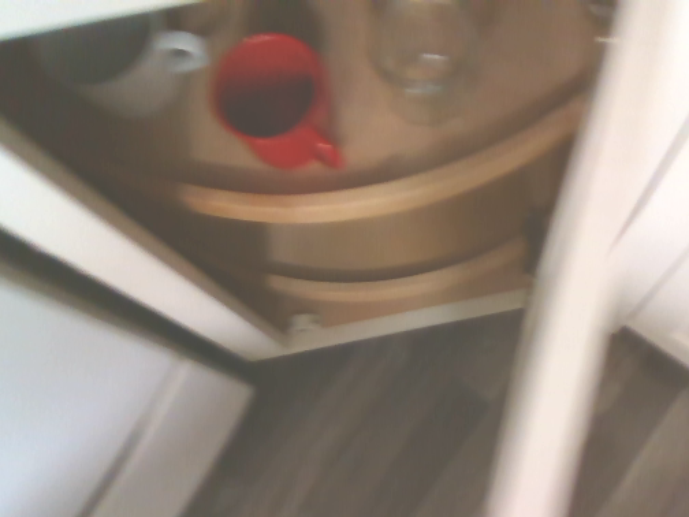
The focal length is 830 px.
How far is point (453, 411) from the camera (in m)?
1.098
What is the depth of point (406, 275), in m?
0.996
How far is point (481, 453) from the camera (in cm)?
108.6
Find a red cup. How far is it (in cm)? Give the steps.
Position in the image: (268, 82)
Opposite edges: (257, 34), (285, 167)
Size in pixels = √((285 − 257)² + (167 − 34)²) = 136 px
Physical size ≈ 10.4 cm
Depth = focal length × physical size / size in pixels = 830 × 10.4 / 136 = 63.5 cm
